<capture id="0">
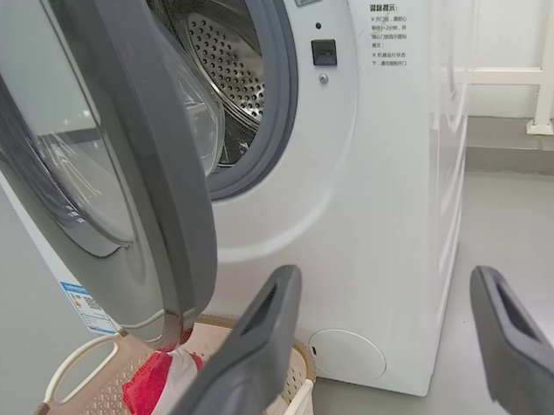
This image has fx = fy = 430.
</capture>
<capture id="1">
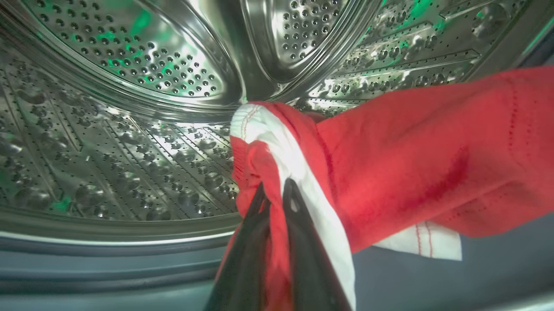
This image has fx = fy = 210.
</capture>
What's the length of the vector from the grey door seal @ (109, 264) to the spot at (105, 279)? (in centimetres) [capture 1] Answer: 1.2 cm
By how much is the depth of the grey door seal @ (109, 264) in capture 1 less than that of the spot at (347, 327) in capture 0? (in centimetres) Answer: 37.4 cm
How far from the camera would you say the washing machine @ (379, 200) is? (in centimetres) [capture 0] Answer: 42.7 cm
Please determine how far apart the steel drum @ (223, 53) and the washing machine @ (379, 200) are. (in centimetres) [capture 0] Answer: 57.1 cm
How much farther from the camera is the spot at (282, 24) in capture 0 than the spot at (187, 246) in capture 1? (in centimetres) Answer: 22.9 cm
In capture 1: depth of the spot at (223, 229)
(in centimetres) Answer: 18.4 cm
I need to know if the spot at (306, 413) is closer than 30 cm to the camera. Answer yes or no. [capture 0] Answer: no
